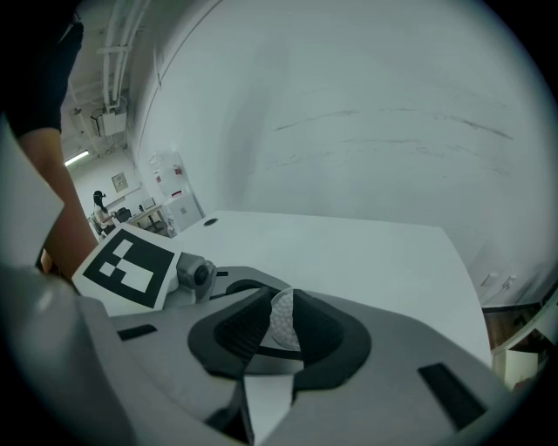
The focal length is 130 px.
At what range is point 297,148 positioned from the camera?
50.4 centimetres

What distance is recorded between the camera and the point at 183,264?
0.091 meters

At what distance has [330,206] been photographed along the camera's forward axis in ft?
1.834

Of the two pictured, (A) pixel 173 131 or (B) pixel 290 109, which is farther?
(A) pixel 173 131

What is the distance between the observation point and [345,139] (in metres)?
0.398

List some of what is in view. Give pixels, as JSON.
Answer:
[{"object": "round clear lid", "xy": [281, 315]}]

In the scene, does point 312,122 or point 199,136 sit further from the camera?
point 199,136

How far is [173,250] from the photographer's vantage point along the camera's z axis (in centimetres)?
9.3

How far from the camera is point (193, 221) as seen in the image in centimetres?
124.5

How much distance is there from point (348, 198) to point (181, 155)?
1406 millimetres

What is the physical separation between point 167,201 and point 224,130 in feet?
3.054

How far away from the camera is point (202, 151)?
81.0 centimetres

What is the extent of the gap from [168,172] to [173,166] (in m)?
0.079

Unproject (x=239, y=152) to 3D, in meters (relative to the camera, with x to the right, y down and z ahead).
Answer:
(-0.226, -0.402, 0.661)

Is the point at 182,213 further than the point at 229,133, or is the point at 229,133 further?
the point at 182,213

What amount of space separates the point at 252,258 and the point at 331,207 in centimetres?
41.9

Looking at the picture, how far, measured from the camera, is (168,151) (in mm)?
945

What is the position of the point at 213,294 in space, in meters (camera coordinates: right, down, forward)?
(-0.064, 0.067, 0.110)
